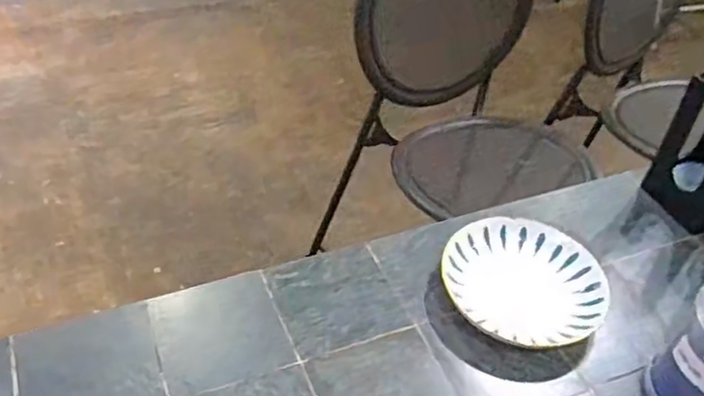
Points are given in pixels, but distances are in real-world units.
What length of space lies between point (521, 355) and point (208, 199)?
5.975 ft

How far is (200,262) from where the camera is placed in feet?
7.475

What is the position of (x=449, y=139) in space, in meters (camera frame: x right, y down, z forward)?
(0.277, -0.165, 1.884)

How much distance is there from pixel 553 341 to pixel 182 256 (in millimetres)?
1692

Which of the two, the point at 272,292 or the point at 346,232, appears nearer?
the point at 272,292

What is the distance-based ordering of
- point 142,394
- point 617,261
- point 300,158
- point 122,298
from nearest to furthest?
1. point 142,394
2. point 617,261
3. point 122,298
4. point 300,158

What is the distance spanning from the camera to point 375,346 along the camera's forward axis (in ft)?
2.551

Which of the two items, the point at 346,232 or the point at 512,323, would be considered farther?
the point at 346,232

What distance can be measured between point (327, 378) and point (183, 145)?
6.566ft

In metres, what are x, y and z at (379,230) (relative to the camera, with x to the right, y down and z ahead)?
(0.096, 0.119, 2.363)

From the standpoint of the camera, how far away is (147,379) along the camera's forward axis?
2.345 feet

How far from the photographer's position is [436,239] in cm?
91.1

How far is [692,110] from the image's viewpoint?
94.4cm

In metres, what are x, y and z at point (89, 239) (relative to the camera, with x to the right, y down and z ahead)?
(-0.922, 0.145, 2.264)

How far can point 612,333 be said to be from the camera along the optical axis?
2.681ft

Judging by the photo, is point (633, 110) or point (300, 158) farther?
point (300, 158)

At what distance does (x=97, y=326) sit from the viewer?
0.762 metres

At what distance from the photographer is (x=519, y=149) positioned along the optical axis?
1813 mm

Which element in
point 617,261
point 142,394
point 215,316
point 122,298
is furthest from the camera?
point 122,298

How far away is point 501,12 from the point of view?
1362 mm

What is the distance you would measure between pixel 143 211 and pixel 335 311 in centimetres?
170.3

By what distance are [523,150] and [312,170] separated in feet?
3.279

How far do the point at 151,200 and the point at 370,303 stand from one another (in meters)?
1.743
